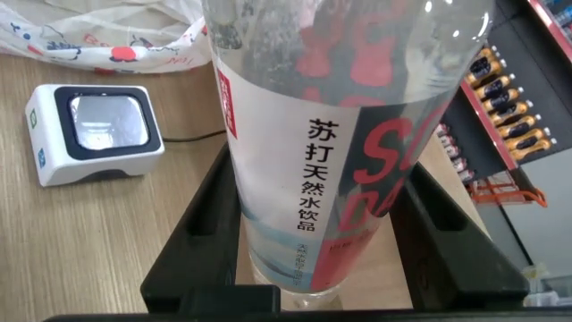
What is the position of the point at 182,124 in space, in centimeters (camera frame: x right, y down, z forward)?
(-16.1, -5.6, 46.2)

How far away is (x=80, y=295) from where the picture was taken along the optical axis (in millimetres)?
289

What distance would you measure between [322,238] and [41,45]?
0.362 m

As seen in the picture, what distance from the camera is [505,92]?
1130mm

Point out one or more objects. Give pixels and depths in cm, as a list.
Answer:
- bottle [335,133]: 5.9 cm
- small box [91,132]: 30.1 cm

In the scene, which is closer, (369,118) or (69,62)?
(369,118)

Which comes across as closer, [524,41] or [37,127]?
[37,127]

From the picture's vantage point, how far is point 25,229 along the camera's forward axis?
280 mm

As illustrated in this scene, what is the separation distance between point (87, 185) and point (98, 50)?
155 millimetres

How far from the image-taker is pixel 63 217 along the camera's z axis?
0.996 ft

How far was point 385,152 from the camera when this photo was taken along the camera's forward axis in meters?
0.065

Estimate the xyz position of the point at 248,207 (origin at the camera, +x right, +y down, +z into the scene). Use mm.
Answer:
(-11, 15, 93)

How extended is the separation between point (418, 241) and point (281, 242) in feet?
0.136

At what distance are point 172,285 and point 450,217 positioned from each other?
0.247 ft

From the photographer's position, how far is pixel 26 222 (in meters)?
0.282

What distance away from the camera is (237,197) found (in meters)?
0.097

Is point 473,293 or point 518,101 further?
point 518,101

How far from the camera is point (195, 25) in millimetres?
417
